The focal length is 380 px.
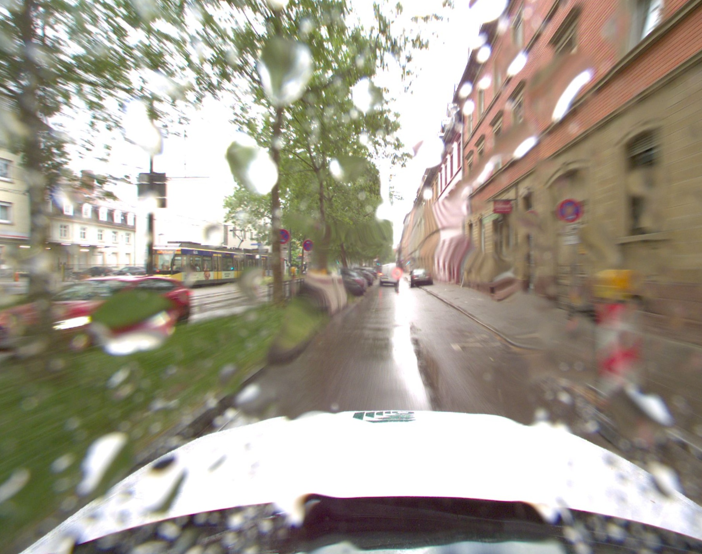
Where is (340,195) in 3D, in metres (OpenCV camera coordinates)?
(-0.66, -5.75, 26.72)

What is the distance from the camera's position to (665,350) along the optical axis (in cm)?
540

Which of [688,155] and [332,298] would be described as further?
[332,298]

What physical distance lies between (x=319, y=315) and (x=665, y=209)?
338 inches

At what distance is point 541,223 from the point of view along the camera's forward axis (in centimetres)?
1130

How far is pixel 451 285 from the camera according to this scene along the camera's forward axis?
25717mm

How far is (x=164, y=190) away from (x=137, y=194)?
36.7 meters

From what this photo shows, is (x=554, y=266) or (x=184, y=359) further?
(x=554, y=266)

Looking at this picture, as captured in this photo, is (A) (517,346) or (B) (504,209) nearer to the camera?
(A) (517,346)

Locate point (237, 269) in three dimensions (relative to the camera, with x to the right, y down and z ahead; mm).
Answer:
(-11042, -749, 38004)

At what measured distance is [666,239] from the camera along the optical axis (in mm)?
6286

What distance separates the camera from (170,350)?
545cm

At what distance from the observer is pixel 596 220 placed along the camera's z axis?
8516 millimetres

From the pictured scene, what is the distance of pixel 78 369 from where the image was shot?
4.07 meters

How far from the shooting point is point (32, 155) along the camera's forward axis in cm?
367

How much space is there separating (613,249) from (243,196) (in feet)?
115

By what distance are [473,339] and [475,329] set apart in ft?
3.90

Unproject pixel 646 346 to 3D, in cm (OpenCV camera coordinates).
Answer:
(481, 112, 576)

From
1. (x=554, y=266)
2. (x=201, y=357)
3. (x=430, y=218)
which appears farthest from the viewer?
(x=430, y=218)

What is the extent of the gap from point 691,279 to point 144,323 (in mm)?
10280

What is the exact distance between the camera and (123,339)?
6.51 metres

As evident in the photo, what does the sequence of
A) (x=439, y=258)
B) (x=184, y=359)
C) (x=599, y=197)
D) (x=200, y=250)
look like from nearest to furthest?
(x=184, y=359), (x=599, y=197), (x=200, y=250), (x=439, y=258)

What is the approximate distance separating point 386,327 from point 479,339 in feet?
8.58
